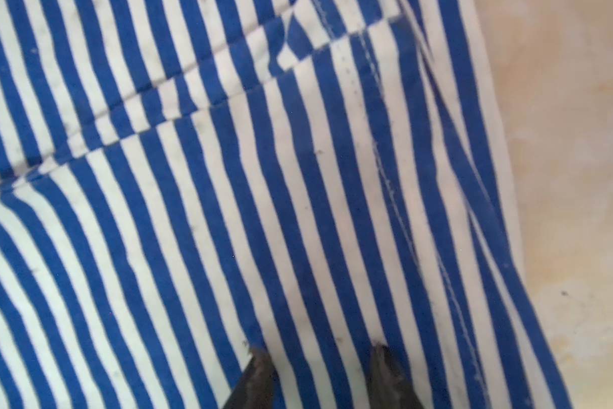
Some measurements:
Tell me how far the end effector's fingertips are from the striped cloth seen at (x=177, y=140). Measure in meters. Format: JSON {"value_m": 0.070}
